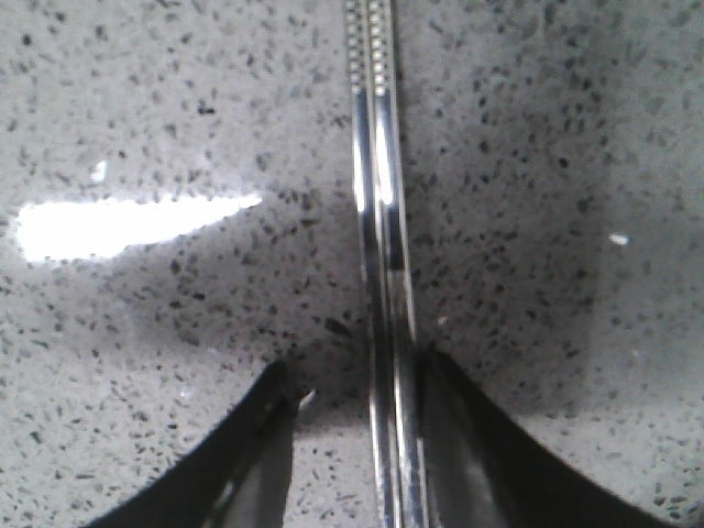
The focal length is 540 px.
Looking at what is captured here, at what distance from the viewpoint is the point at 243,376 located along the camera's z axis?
122 mm

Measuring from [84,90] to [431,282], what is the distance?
0.253 ft

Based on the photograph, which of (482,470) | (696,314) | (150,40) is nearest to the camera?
(482,470)

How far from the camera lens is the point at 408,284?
11.5 cm

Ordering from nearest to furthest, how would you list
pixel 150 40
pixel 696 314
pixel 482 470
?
pixel 482 470 → pixel 150 40 → pixel 696 314

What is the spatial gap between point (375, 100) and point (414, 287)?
1.56 inches

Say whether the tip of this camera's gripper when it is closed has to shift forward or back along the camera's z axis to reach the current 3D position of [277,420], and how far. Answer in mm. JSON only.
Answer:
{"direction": "back", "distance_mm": 25}

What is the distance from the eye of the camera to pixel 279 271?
0.114 metres

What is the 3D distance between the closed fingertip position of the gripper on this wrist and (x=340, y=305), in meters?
0.021

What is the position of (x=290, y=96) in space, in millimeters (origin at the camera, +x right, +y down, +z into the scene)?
(-11, -29, 102)

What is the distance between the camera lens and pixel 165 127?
0.103 metres

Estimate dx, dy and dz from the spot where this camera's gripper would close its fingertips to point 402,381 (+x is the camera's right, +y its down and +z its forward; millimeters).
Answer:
(9, -3, 6)

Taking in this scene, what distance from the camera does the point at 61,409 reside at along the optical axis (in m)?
0.123

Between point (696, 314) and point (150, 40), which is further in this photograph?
point (696, 314)

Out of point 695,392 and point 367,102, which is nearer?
point 367,102

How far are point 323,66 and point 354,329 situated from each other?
55 millimetres

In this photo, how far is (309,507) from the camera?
0.134 meters

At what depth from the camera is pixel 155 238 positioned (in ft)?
0.362

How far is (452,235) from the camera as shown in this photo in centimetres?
11.2

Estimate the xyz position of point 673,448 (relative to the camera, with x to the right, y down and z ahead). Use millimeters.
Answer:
(79, 48, 132)

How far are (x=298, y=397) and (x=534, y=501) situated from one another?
0.224ft

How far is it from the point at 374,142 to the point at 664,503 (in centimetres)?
11.8

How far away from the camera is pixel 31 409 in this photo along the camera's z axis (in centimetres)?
12.2

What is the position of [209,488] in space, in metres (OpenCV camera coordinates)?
(-0.018, 0.030, 0.070)

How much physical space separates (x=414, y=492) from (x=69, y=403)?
83 millimetres

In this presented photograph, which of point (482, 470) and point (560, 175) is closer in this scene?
point (482, 470)

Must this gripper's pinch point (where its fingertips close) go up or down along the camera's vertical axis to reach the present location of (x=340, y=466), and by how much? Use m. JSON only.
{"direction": "down", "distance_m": 0.020}
